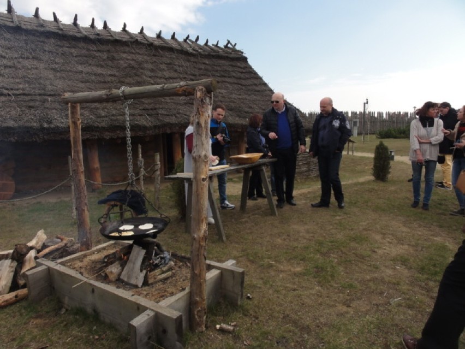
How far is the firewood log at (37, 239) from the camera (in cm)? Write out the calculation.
Endpoints: (44, 230), (29, 246)
True size ≈ 24.5 cm
Size in pixels = √((44 - 29)² + (246 - 230)²) = 22 px
Focal length ≈ 330 px
Distance from the camera = focal length × true size / size in pixels = 330 × 24.5 / 22 = 367.5 cm
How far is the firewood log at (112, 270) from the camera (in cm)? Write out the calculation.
Endpoints: (106, 276), (122, 266)
True size ≈ 15.5 cm
Size in pixels = √((122 - 106)² + (276 - 266)²) = 19 px
Distance from the camera = focal length × true size / size in pixels = 330 × 15.5 / 19 = 269.2 cm
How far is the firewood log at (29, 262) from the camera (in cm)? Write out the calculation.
Endpoints: (31, 249), (24, 272)
True size ≈ 23.8 cm
Size in pixels = √((31 - 24)² + (272 - 249)²) = 24 px
Distance from the camera = focal length × true size / size in pixels = 330 × 23.8 / 24 = 327.2 cm
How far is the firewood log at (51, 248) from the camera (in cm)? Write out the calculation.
Endpoints: (37, 258), (62, 235)
True size ≈ 37.1 cm
Size in pixels = √((62 - 37)² + (258 - 235)²) = 34 px
Distance from the camera = focal length × true size / size in pixels = 330 × 37.1 / 34 = 360.1 cm
